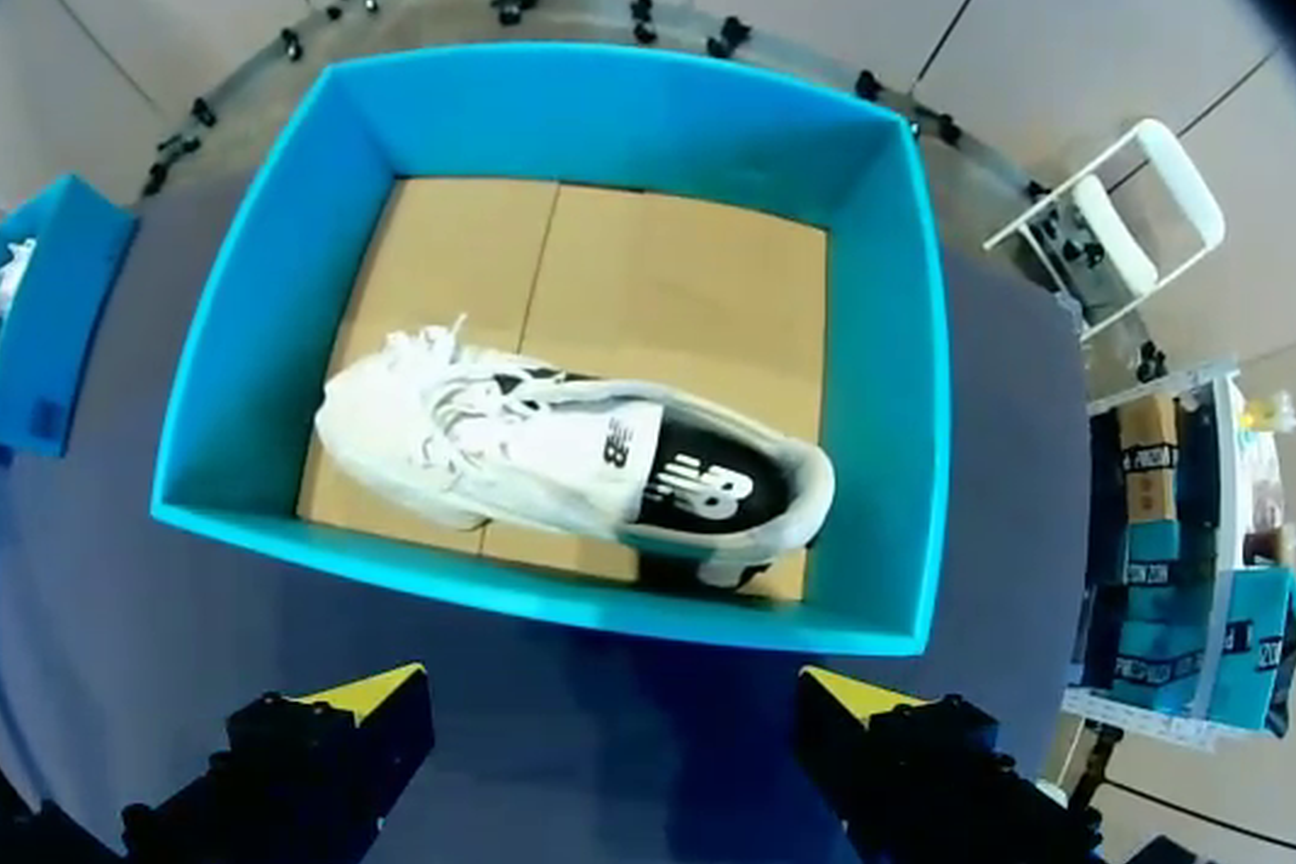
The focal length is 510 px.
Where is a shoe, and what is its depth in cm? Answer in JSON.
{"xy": [464, 433], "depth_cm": 23.7}
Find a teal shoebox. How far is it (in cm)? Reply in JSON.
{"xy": [610, 117], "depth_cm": 26.7}
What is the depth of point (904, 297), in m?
0.224
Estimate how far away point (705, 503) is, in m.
0.278
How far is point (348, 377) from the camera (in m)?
0.260
